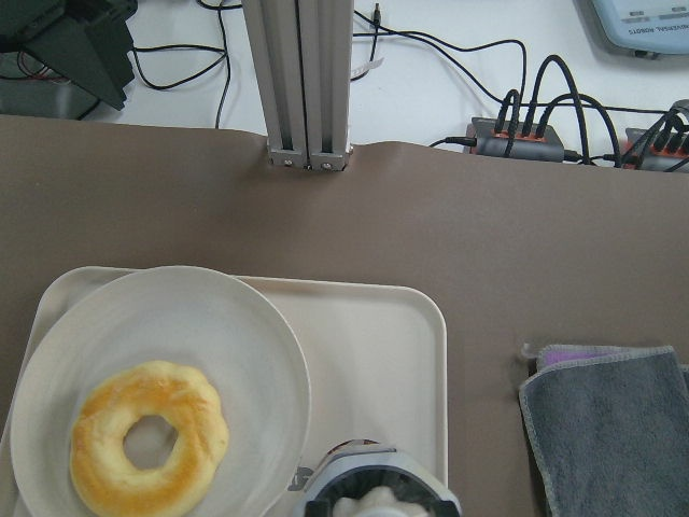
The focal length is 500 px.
Using depth, how far is the spot at (x=272, y=405) from the spot at (x=221, y=261), in mm?
Answer:
The distance of the spot at (x=272, y=405) from the spot at (x=221, y=261) is about 122 mm.
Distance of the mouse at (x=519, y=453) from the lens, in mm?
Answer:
I can't find the mouse in this picture.
Locate the tray and estimate the distance from the camera (mm).
Answer:
(x=376, y=345), 383 mm
Estimate how far from the lens the spot at (x=548, y=365) is. I need it in mm.
Answer:
The estimated depth of the spot at (x=548, y=365) from the camera is 368 mm.
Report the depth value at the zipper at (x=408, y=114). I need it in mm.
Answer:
I can't spot any zipper.
